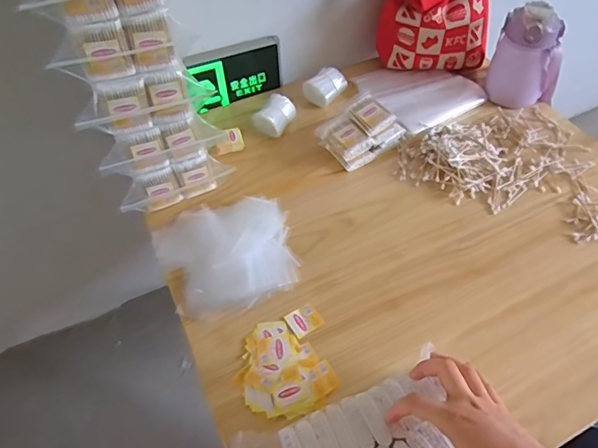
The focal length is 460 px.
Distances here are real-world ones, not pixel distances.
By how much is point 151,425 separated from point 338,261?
0.788 m

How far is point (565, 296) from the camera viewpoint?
0.626 meters

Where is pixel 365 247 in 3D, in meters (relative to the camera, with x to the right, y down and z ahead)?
(0.100, 0.035, 0.698)

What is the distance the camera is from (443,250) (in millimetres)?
682

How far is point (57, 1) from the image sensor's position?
52.9 centimetres

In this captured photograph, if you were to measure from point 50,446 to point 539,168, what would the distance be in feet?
3.916

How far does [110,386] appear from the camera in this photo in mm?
1174

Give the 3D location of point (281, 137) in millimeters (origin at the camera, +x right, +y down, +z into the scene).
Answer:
(-32, -158, 849)

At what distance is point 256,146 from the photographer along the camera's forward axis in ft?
2.775

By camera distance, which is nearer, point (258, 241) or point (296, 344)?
point (296, 344)

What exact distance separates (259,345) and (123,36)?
0.425m

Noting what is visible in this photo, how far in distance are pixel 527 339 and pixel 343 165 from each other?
392mm

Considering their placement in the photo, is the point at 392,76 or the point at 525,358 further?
the point at 392,76

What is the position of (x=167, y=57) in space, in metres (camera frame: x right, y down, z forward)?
(-0.172, -0.218, 0.618)

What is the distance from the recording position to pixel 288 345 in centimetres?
60.8

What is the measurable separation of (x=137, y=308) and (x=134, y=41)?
801 mm

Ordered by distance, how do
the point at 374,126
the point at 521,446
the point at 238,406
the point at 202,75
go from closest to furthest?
the point at 521,446, the point at 238,406, the point at 374,126, the point at 202,75

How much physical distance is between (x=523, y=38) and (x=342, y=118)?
35.8 centimetres

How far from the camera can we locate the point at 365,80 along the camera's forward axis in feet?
3.066

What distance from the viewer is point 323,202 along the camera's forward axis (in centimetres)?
75.9

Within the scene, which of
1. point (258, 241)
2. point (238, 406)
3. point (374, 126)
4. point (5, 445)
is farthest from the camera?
point (5, 445)

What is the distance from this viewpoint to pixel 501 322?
61.6 cm
